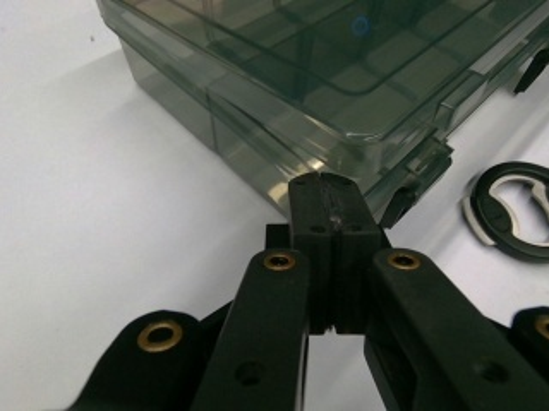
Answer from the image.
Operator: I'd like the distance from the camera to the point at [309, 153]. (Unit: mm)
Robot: 97 mm
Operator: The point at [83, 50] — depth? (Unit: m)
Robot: 0.195 m
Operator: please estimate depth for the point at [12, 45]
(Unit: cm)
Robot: 19.4 cm
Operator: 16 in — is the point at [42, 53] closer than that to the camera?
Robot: yes
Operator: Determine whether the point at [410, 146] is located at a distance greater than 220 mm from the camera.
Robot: no
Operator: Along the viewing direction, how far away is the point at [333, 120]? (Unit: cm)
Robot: 17.5 cm
